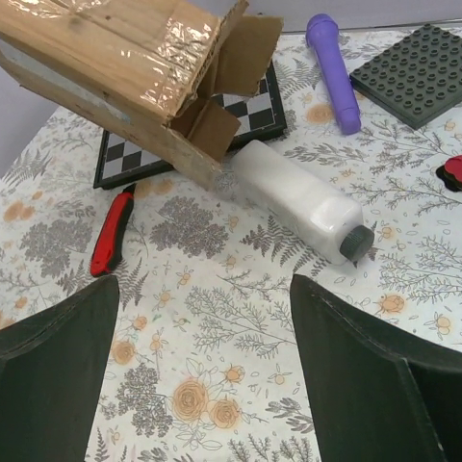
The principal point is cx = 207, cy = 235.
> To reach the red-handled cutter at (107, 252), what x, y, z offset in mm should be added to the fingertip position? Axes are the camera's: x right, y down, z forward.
(-136, 5, 371)
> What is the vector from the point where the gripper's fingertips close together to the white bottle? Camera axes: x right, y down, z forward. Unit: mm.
(116, -35, 215)
